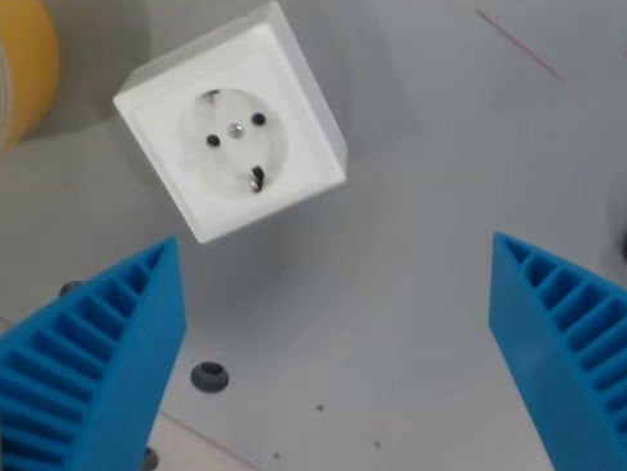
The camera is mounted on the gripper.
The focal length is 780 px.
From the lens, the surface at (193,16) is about 307 millimeters away.
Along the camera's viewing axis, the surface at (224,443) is 387 millimeters out.
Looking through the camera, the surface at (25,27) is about 283 millimeters away.
